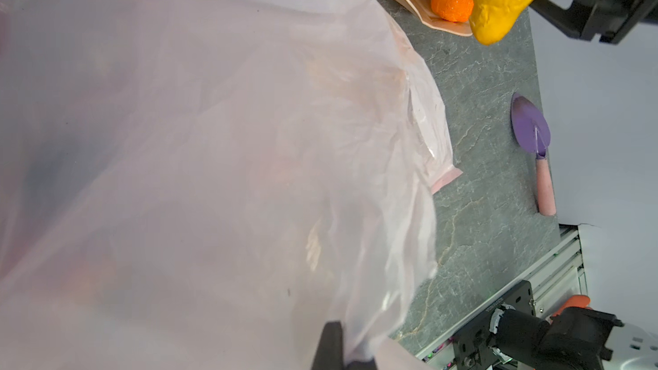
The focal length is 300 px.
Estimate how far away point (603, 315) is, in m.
0.341
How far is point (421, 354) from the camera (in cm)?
38.1
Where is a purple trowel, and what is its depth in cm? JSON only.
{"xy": [532, 132], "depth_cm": 53.0}
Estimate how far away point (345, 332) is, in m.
0.086
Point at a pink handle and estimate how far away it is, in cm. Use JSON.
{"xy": [543, 174], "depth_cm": 54.5}
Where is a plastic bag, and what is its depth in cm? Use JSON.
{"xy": [71, 54], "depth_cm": 20.4}
